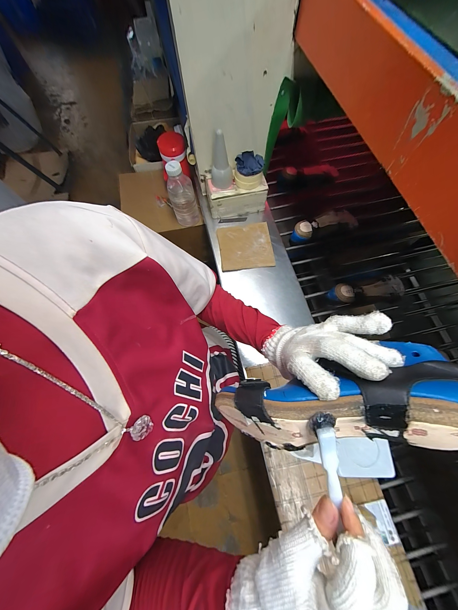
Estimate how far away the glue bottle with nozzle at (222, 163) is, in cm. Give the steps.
Endpoints: (218, 129), (223, 190)
Actual size ≈ 18.2 cm
Size in the image = √((223 − 218)² + (190 − 129)²) = 61 px
Focal length ≈ 210 px
Depth = focal length × actual size ÷ size in the image = 210 × 18.2 ÷ 61 = 62.7 cm
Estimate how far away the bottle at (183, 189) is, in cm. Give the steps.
Endpoints: (172, 160), (190, 226)
Actual size ≈ 24.7 cm
Size in the image = √((190 − 172)² + (226 − 160)²) = 68 px
Depth = focal length × actual size ÷ size in the image = 210 × 24.7 ÷ 68 = 76.3 cm
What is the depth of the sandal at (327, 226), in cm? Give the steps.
Endpoints: (289, 239), (355, 218)
Actual size ≈ 24.9 cm
Size in the image = √((355 − 289)² + (239 − 218)²) = 69 px
Depth = focal length × actual size ÷ size in the image = 210 × 24.9 ÷ 69 = 75.8 cm
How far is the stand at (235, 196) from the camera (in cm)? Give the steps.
Endpoints: (206, 195), (267, 195)
Actual size ≈ 21.4 cm
Size in the image = 267 − 206 = 61 px
Depth = focal length × actual size ÷ size in the image = 210 × 21.4 ÷ 61 = 73.7 cm
